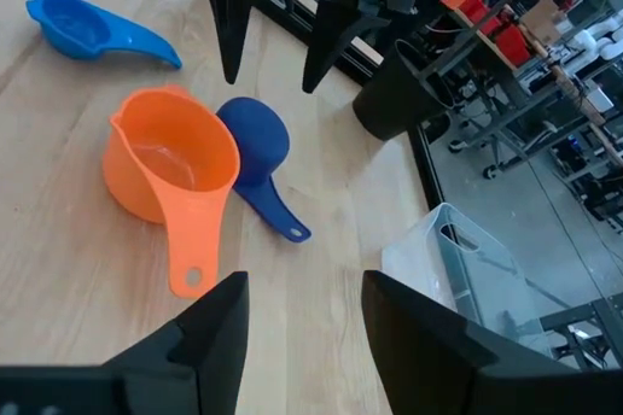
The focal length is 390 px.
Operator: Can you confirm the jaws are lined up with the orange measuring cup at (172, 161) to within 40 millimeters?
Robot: Nope
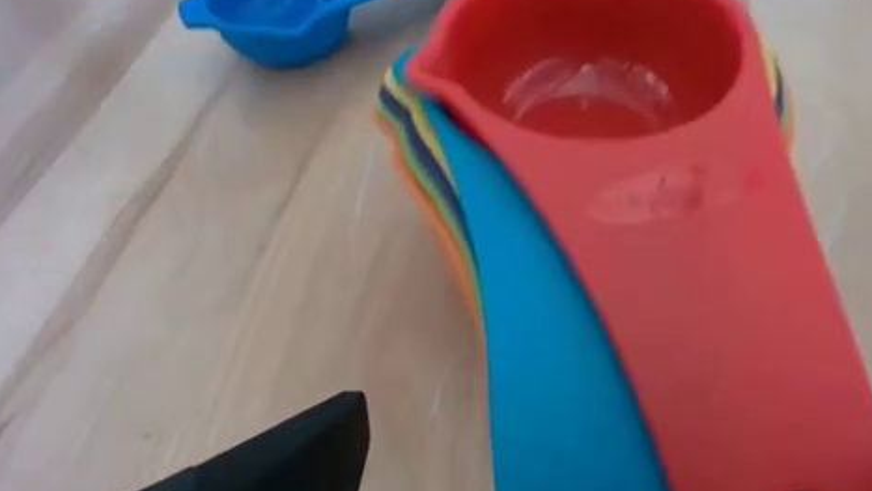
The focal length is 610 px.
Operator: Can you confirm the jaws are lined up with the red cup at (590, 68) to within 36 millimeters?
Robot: Nope
